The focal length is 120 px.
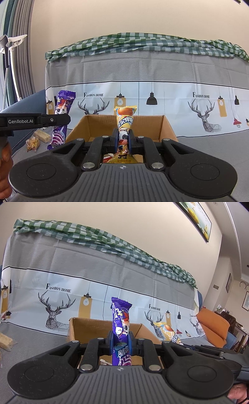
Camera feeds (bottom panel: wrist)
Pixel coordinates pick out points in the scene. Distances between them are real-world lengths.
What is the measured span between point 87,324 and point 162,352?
300 mm

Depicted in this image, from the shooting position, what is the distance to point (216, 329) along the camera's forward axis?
897mm

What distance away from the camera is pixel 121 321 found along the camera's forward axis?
0.489 feet

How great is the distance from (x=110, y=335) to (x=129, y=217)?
0.88 metres

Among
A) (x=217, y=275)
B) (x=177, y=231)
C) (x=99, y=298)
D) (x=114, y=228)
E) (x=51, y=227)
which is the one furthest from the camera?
(x=217, y=275)

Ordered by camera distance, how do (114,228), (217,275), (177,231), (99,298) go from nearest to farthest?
(99,298)
(114,228)
(177,231)
(217,275)

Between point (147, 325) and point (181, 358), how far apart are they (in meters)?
0.68

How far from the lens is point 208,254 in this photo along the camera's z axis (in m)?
1.25

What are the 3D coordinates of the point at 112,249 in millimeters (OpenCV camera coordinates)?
(-48, -311, 580)

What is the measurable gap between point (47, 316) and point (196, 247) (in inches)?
63.80

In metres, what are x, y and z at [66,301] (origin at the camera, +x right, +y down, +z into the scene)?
(-0.262, -0.023, 0.508)

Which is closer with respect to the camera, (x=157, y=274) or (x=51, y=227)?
(x=51, y=227)

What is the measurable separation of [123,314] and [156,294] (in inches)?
27.52

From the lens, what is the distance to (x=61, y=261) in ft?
1.57

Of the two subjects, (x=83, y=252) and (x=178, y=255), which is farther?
(x=178, y=255)

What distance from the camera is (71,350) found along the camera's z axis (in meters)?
0.08

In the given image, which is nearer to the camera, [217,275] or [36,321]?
[36,321]

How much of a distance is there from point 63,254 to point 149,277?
55.3cm

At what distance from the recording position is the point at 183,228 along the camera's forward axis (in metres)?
0.90

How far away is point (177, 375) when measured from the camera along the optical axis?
0.05 m

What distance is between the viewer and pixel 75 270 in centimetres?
52.4

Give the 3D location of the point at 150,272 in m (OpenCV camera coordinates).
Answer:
(0.197, -0.227, 0.753)

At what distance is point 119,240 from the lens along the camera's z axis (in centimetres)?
71.4
